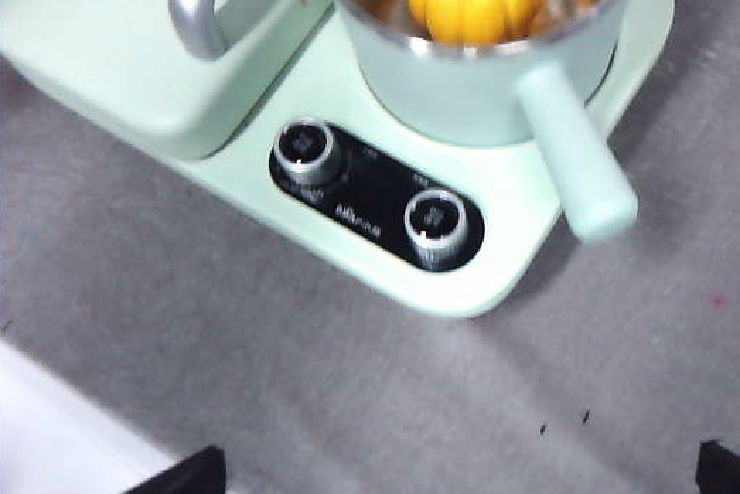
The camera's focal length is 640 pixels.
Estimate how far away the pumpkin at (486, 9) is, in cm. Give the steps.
Actual size ≈ 6.7 cm
Edges: (411, 9), (539, 9)
Size in pixels = 539 - 411 = 128 px
Depth = focal length · actual size / size in pixels = 640 · 6.7 / 128 = 33.5 cm
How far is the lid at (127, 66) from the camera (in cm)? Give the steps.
Actual size ≈ 15.6 cm
Edges: (16, 66), (283, 66)
Size in pixels = 283 - 16 = 267 px
Depth = focal length · actual size / size in pixels = 640 · 15.6 / 267 = 37.4 cm
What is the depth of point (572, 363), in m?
0.385
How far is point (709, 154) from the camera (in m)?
0.415
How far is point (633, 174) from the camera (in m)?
0.415
